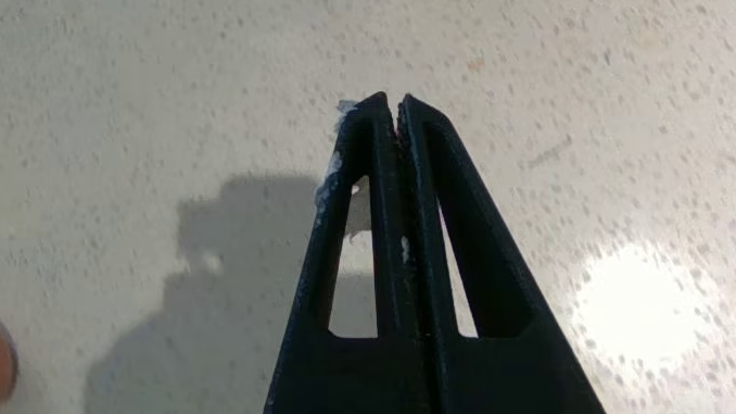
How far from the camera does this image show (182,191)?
0.403 meters

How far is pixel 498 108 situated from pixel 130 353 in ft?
0.818

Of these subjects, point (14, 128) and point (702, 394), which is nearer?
point (702, 394)

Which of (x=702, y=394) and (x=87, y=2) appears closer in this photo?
(x=702, y=394)

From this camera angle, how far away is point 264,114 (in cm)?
39.9

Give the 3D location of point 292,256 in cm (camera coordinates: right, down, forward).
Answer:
(-4.3, 2.7, 39.2)

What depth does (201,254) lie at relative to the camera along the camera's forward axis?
0.399 meters

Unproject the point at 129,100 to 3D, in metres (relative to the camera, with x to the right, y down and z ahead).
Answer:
(-0.144, -0.064, 0.411)

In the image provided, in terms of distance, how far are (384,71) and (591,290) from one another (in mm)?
159

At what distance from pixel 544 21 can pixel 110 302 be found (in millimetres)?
293

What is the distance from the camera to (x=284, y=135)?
1.301 ft

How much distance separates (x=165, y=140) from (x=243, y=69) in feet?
0.206

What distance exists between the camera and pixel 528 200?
0.375 metres

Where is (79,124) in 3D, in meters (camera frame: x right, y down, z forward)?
(-0.176, -0.050, 0.415)

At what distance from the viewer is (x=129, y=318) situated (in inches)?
15.91

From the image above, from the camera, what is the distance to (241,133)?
40.0cm

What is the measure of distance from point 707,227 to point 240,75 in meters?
0.262

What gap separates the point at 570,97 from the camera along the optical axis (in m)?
0.376

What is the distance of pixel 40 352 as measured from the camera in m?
0.413

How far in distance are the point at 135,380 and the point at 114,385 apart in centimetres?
1.3
